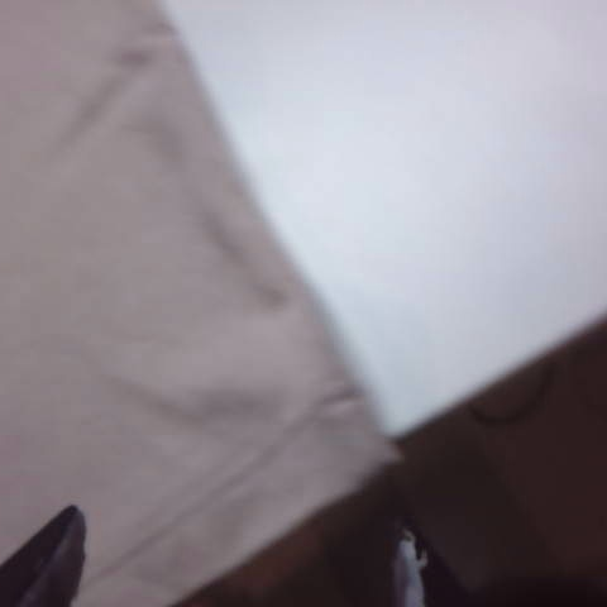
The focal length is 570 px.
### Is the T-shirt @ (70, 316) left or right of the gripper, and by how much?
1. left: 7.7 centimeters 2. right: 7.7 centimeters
1

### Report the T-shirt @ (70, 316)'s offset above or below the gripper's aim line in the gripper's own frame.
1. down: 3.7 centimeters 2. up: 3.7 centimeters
1

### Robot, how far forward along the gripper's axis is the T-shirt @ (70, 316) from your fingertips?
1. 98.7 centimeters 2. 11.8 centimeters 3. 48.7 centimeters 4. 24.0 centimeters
2

